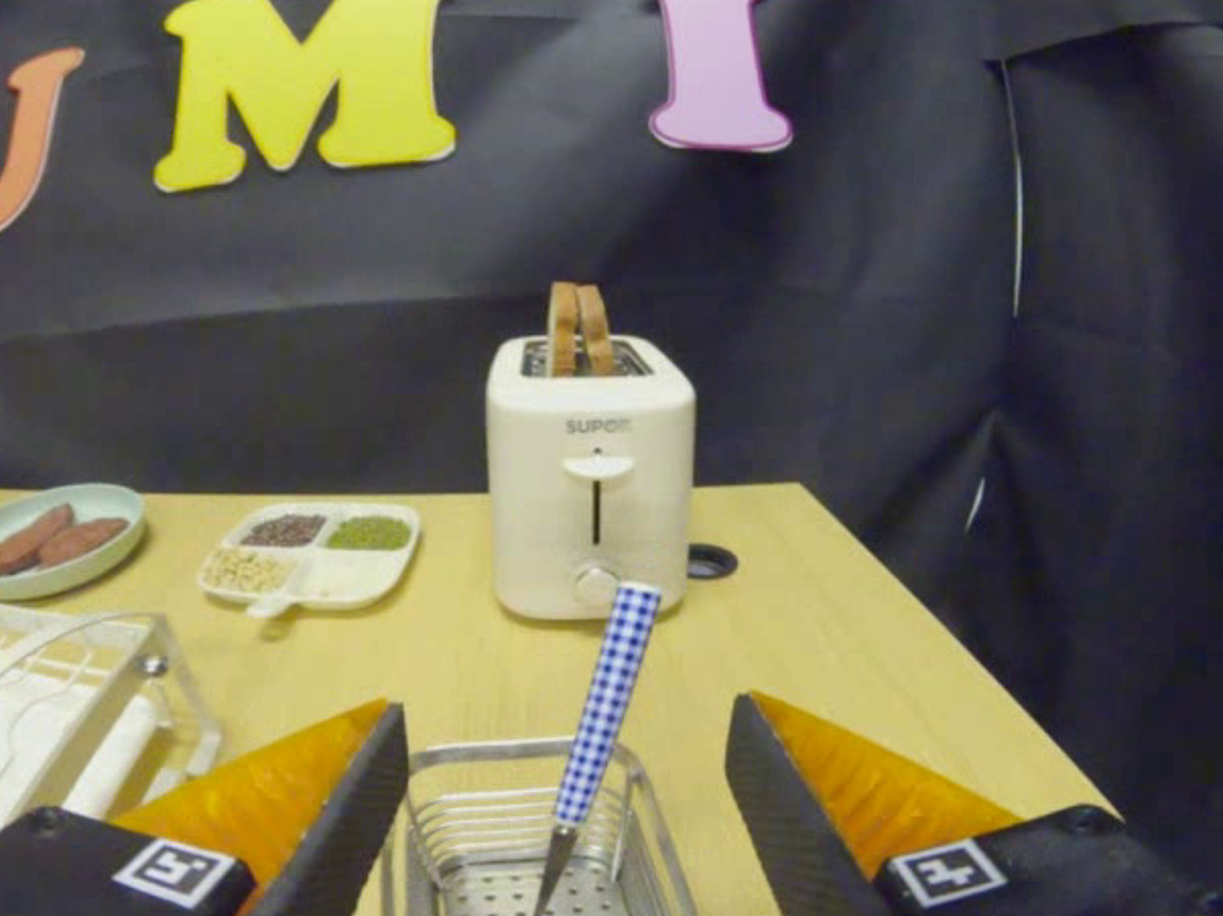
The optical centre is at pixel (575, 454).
Give the 3D coordinates of the white toaster relative to the camera origin, in centimetres, with the axis convention x right, y up, z backward.

(0.7, 1.4, -33.8)

